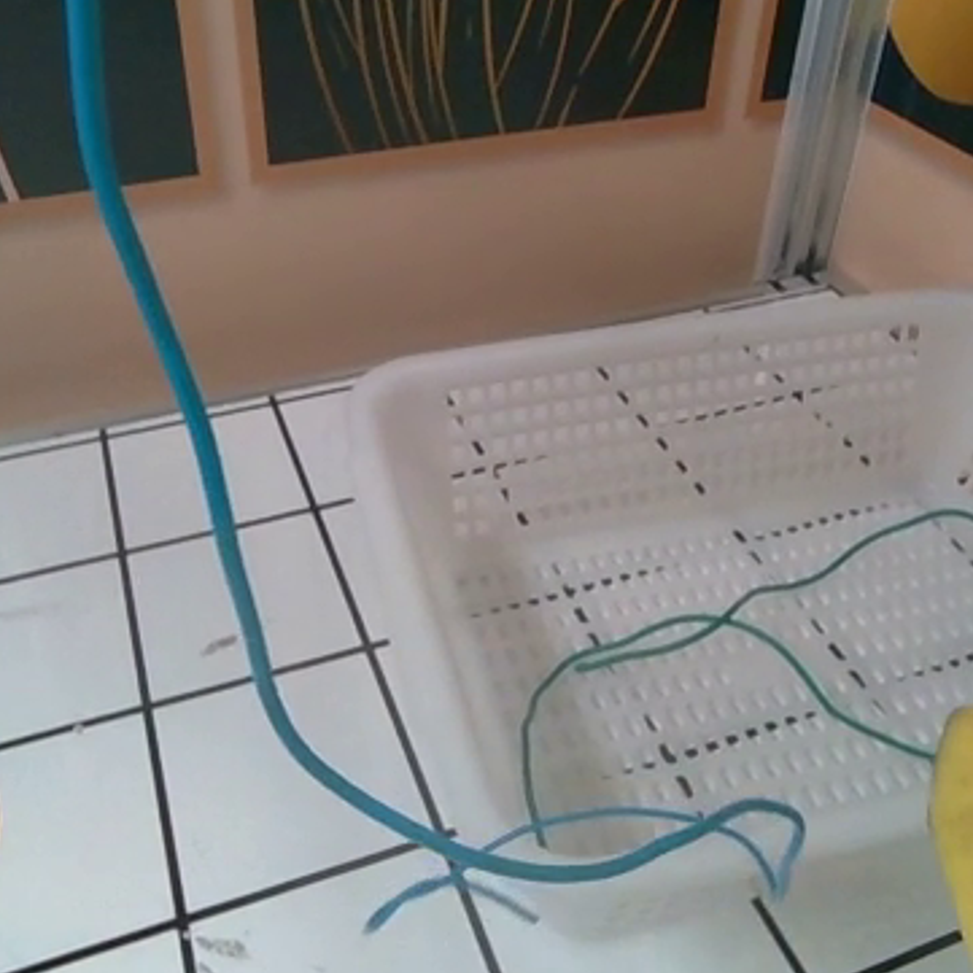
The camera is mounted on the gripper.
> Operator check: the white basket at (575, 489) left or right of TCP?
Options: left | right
right
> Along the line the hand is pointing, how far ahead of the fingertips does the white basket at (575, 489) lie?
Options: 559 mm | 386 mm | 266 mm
386 mm
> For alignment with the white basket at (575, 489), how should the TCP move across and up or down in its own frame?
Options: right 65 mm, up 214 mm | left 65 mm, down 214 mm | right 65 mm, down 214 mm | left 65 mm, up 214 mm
right 65 mm, down 214 mm
